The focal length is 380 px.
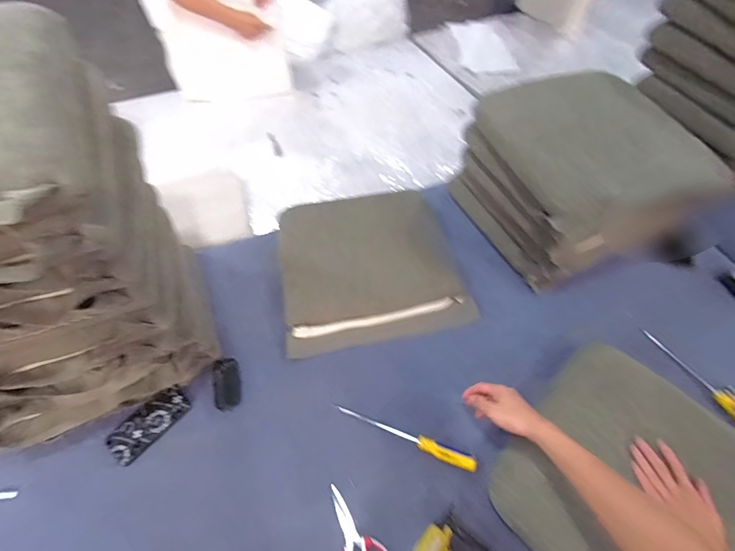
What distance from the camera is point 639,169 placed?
0.934 meters

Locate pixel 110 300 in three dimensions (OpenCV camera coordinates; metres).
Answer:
(-0.387, 0.037, 0.569)

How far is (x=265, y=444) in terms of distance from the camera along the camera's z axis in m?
0.765

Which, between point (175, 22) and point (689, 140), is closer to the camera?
point (689, 140)

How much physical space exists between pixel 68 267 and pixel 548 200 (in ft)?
2.774

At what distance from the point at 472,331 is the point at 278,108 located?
4.390 ft

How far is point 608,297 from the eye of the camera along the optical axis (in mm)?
1106

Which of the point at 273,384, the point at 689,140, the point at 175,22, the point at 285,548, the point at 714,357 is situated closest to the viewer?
the point at 285,548

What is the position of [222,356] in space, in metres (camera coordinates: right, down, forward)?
(-0.329, 0.183, 0.858)

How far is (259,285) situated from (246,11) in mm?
1331

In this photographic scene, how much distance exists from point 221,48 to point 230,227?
0.991 metres

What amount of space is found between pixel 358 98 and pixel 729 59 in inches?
52.78

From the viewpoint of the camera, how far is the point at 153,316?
2.193ft

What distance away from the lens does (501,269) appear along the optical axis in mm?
1007

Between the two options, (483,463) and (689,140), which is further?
(689,140)

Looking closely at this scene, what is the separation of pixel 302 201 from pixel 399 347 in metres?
0.747

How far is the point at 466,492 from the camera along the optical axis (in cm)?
73.3

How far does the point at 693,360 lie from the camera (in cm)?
109.9

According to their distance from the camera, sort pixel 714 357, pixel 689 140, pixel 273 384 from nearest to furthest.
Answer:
pixel 273 384
pixel 689 140
pixel 714 357

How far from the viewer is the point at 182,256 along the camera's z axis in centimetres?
87.8

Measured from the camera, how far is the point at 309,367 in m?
0.832

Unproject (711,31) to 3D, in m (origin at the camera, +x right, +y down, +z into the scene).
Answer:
(0.953, -0.676, 1.045)

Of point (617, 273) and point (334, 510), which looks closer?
point (334, 510)
